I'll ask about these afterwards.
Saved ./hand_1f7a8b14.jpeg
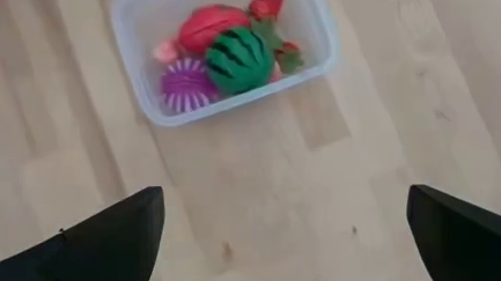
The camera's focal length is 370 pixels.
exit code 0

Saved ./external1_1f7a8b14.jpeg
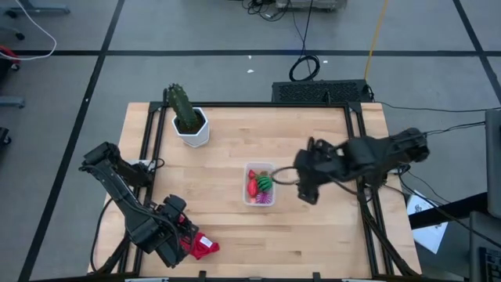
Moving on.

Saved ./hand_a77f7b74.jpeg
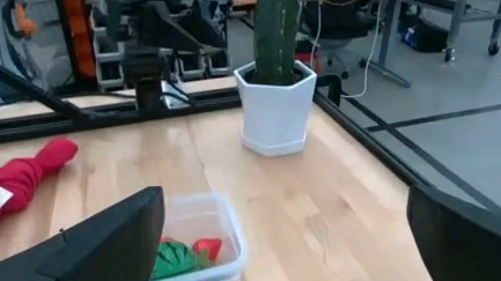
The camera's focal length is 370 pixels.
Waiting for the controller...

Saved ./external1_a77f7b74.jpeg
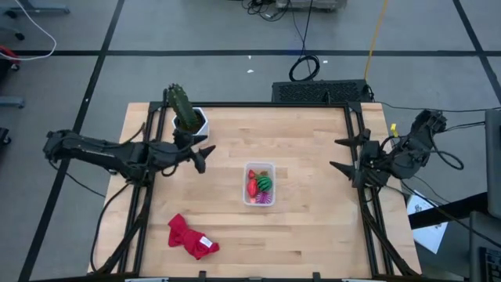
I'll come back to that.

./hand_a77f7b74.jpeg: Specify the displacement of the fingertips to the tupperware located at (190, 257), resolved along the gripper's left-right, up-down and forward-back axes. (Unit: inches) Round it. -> Left 3 inches, then down 8 inches, then forward 10 inches
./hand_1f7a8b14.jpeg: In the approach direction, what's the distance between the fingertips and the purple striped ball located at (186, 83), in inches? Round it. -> ~10 inches
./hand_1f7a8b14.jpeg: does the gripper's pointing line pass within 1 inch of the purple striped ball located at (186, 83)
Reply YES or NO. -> NO
